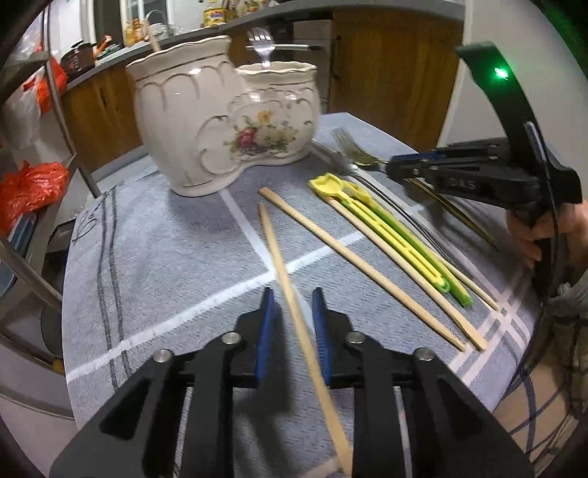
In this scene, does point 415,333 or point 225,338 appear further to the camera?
point 415,333

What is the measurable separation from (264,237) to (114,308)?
125 millimetres

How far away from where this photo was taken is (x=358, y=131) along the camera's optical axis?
0.915 feet

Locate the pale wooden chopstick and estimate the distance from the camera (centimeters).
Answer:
(279, 257), 14.9 centimeters

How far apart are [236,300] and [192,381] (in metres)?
0.069

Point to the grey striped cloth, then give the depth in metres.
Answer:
[165, 239], 0.160 metres

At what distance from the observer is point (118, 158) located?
1167 millimetres

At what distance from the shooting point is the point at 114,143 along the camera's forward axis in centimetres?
108.0

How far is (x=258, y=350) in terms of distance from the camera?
0.073 meters

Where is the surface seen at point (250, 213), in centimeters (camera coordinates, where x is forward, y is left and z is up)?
(17.7, 3.3, 2.2)

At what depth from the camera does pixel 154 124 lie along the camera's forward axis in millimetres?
125

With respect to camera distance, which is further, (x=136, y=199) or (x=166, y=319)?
(x=136, y=199)

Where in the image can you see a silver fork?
[263, 44]

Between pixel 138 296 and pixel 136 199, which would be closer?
pixel 138 296

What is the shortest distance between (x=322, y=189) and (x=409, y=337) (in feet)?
0.422

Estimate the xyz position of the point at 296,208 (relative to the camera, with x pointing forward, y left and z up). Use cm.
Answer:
(18.0, -0.4, 2.6)

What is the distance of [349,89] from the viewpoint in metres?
0.536

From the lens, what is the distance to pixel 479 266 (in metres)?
0.139

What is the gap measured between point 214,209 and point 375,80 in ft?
1.795

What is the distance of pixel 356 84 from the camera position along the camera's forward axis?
19.81 inches
